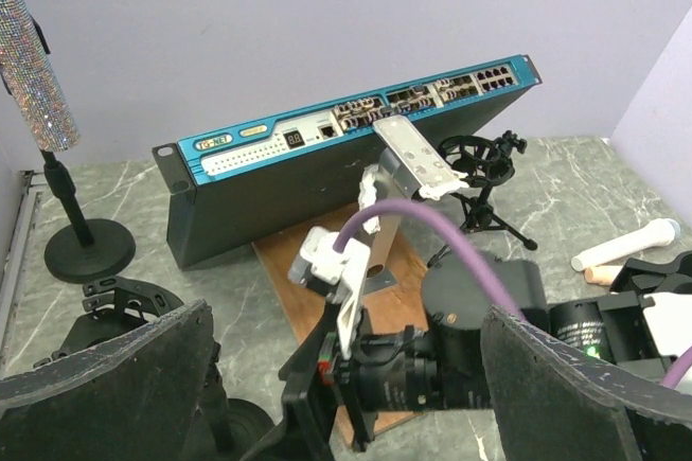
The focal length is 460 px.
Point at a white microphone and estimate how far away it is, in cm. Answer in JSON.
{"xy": [658, 233], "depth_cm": 77.9}
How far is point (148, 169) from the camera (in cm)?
75.8
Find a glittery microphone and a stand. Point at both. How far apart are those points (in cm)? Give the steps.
Glittery microphone: at (58, 133), depth ≈ 44.1 cm
Stand: at (225, 424), depth ≈ 42.9 cm
Difference across the image ≈ 32.5 cm
Depth difference = 44.1 - 42.9 = 1.2 cm
Total distance = √(difference across the image² + depth difference²) = √(32.5² + 1.2²) = 32.5 cm
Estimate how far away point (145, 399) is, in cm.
10.2
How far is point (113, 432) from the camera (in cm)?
9.0
